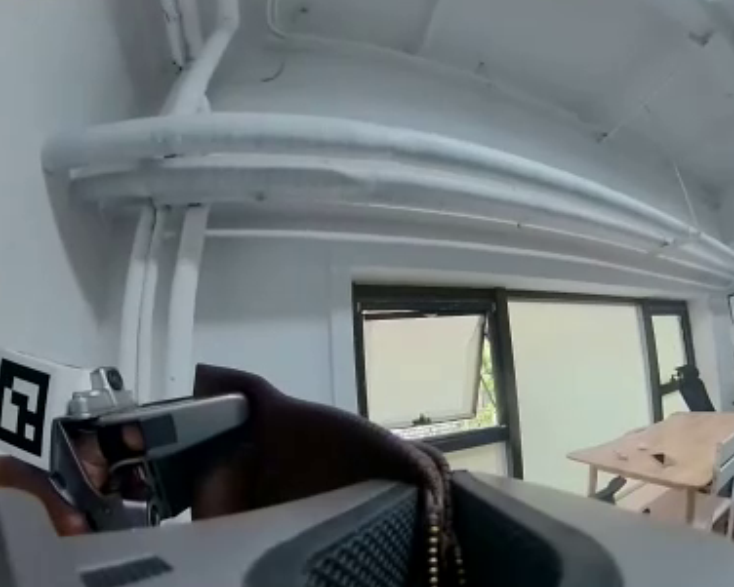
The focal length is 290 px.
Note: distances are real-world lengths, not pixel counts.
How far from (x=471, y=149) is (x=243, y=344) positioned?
1.160 meters

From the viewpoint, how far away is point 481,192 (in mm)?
1178

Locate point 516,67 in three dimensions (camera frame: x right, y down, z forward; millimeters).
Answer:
(954, -1665, 1690)

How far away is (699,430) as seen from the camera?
3.088ft

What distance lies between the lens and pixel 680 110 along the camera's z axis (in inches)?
57.78

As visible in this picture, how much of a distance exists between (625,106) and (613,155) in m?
0.438

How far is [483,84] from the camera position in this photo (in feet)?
5.730

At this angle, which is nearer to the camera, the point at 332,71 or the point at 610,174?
the point at 332,71

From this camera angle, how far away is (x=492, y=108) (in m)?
1.735

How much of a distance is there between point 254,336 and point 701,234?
2747 millimetres

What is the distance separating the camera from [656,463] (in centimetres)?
81.7

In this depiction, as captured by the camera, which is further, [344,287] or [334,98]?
[334,98]

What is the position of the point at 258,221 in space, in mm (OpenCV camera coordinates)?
(-501, -332, 1375)

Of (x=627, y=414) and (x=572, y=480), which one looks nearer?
(x=572, y=480)

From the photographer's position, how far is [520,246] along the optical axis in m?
1.553

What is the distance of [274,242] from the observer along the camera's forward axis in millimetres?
1365

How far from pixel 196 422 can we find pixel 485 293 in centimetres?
178.2

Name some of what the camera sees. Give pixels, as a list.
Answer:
- brass zipper (434, 586)
